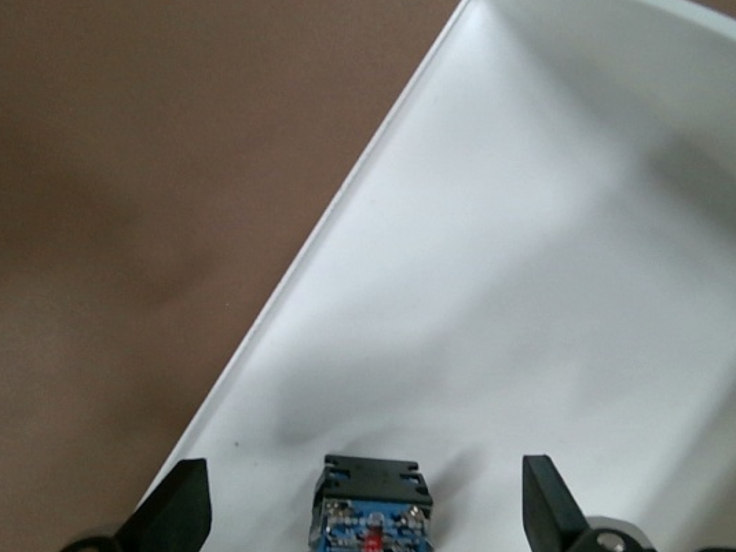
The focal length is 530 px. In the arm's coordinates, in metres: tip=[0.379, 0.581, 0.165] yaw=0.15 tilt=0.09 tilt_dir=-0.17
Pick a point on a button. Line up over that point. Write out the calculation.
Button: at (370, 525)
Spot straight below the gripper: (365, 465)
Offset right in the image: about 0.000 m
Offset up in the image: about -0.011 m
Image right, in the arm's axes = (cos(yaw), sin(yaw)) = (cos(0.15), sin(0.15)) = (0.989, 0.149)
Image up, in the arm's axes = (-sin(yaw), cos(yaw)) = (-0.149, 0.989)
Move = offset right * image right + offset up * image up = 0.000 * (0.989, 0.149) + (-0.011) * (-0.149, 0.989) = (0.002, -0.011) m
Target = tip + move = (0.379, 0.581) + (0.002, -0.011) = (0.381, 0.570) m
Length of the move = sqrt(0.002^2 + (-0.011)^2) = 0.011 m
Lined up before moving (within 0.02 m)? 0.011 < 0.02, so yes
